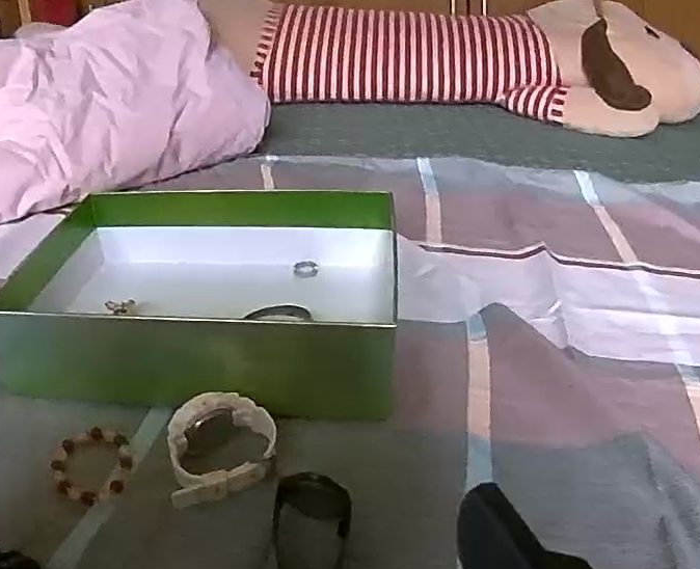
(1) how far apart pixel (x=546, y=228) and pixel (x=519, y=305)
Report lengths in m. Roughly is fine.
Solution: 0.16m
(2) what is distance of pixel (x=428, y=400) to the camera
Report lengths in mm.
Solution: 416mm
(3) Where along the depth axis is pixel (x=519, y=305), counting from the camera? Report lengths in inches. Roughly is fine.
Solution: 20in
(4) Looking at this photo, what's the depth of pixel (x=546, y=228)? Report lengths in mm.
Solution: 640mm
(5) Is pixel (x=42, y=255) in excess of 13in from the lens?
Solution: yes
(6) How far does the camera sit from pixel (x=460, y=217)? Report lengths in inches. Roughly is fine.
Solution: 26in
